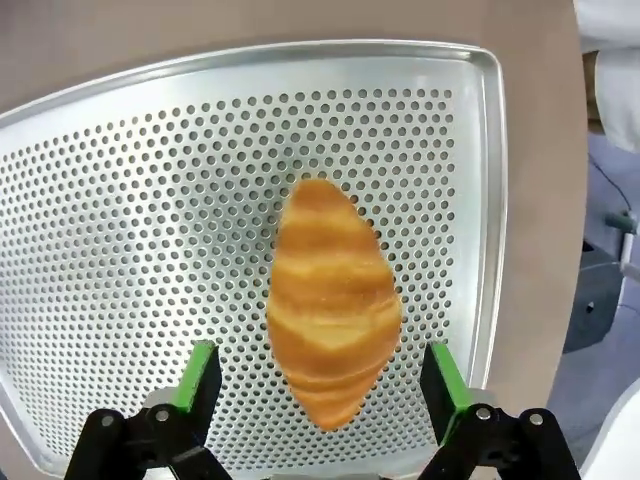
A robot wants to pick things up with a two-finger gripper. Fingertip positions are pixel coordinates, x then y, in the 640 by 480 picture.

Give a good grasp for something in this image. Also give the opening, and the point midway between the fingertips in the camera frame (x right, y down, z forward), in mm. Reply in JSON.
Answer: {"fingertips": [[245, 311], [408, 328]], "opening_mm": 89, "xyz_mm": [5, 39, 188]}

